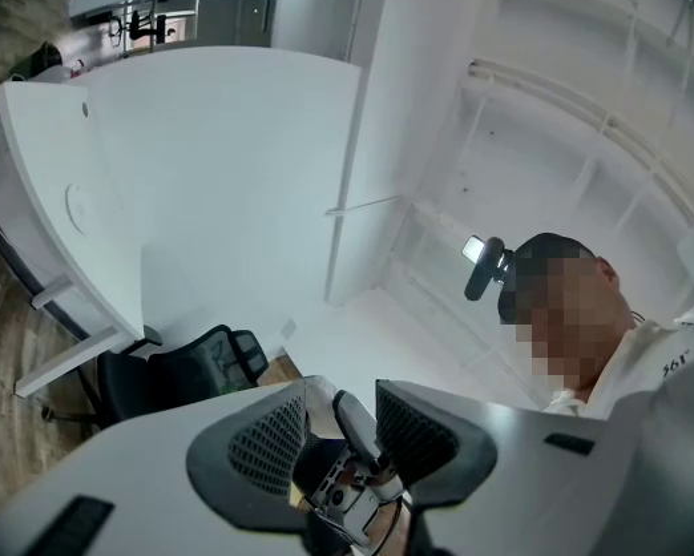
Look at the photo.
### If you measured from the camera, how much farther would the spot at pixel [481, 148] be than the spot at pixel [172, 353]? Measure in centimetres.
66

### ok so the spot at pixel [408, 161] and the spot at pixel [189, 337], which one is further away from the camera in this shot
spot at pixel [408, 161]

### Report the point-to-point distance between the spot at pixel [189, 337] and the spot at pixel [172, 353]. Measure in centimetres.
49

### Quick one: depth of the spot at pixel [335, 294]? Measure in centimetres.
252

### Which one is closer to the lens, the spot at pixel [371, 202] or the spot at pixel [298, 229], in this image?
spot at pixel [298, 229]

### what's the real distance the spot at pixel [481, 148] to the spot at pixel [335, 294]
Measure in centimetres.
238

